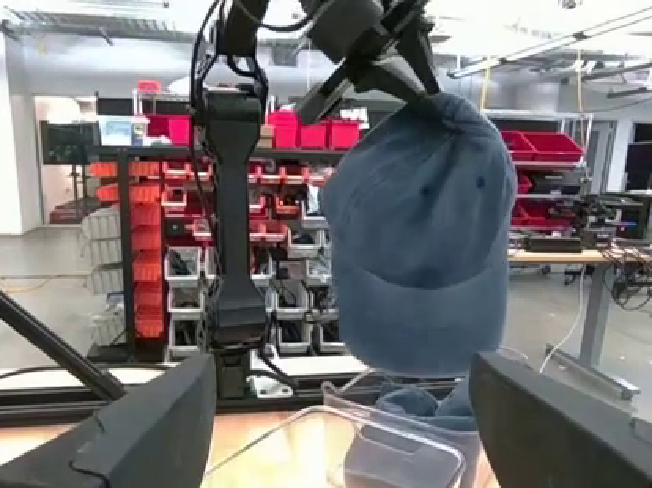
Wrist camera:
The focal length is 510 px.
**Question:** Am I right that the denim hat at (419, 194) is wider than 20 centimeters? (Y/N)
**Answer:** N

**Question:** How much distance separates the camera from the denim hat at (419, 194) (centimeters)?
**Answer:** About 42.8 centimeters from the camera.

